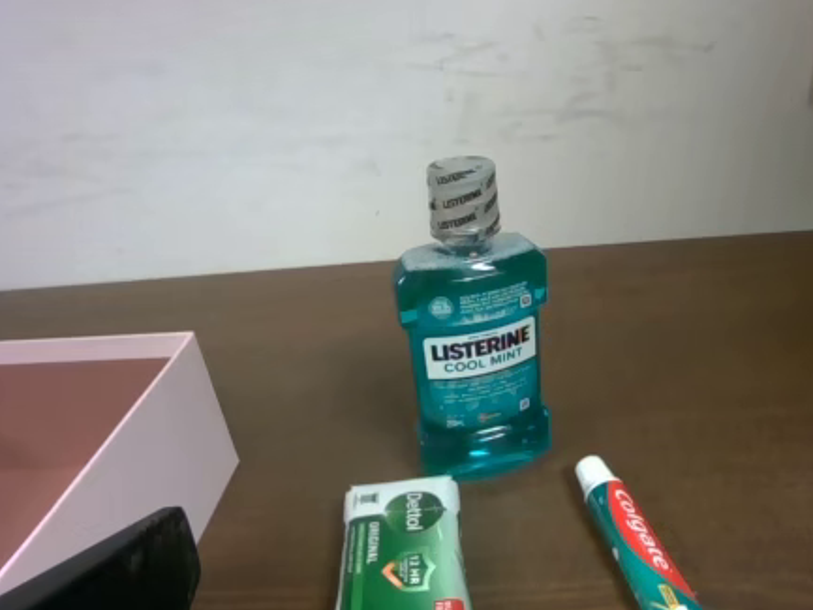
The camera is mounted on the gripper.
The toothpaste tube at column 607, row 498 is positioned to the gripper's right.
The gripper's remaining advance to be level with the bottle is 19.6cm.
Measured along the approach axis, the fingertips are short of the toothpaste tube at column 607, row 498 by 16.7cm.
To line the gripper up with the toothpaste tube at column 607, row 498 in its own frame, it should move 5.9cm to the right and 13.6cm down.
